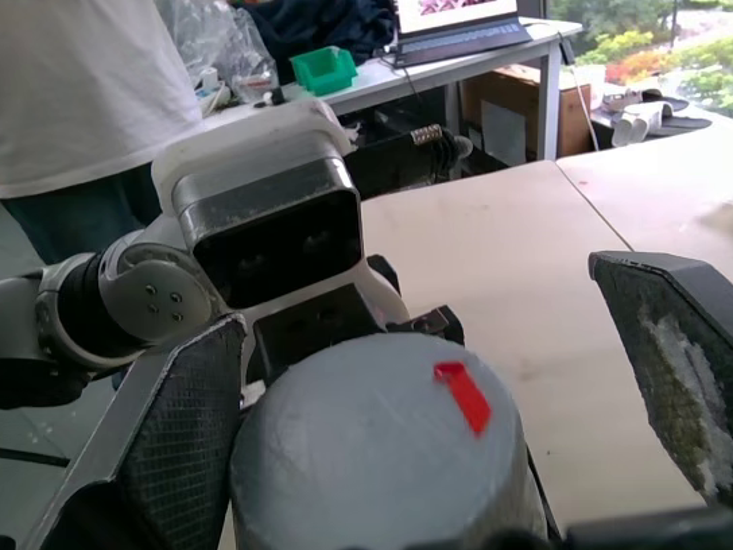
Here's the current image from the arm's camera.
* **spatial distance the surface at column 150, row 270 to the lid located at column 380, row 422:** 178 millimetres
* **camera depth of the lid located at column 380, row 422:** 87 millimetres
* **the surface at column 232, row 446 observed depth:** 85 millimetres
